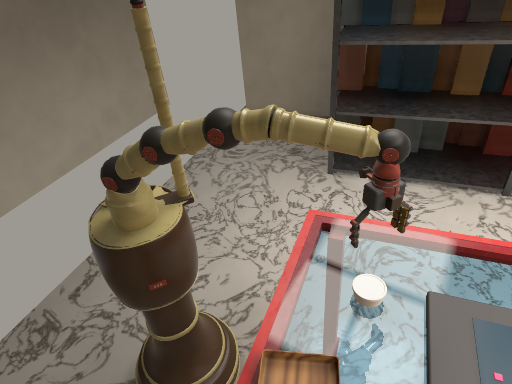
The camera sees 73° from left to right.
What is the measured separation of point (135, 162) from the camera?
1014mm

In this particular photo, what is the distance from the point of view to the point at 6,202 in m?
3.294

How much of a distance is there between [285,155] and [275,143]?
32.1cm

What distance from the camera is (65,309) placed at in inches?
90.81

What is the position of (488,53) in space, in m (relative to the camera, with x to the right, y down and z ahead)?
(1.920, -1.143, 2.831)

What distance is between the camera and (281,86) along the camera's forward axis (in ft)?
14.899

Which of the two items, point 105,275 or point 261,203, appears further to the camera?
point 261,203

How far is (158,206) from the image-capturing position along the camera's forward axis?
128.5 cm

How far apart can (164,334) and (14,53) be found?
3.122 metres

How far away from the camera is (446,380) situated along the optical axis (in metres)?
0.813

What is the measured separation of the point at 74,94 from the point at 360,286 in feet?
12.722

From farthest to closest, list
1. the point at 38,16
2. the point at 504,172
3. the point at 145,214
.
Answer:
the point at 38,16 → the point at 504,172 → the point at 145,214

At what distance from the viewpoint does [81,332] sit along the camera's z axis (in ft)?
7.051

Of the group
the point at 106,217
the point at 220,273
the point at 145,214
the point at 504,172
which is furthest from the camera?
the point at 504,172

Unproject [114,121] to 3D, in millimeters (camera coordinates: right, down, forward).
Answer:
(-1823, -909, 4418)

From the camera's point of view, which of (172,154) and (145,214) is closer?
(172,154)

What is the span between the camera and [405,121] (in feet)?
10.920

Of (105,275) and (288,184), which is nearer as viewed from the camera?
(105,275)

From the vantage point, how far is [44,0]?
11.007 ft

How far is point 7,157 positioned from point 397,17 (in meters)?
3.778

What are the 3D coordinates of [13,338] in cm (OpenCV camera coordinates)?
(-152.5, 92.1, 215.6)

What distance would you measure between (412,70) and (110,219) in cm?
298.1

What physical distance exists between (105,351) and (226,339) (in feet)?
2.575
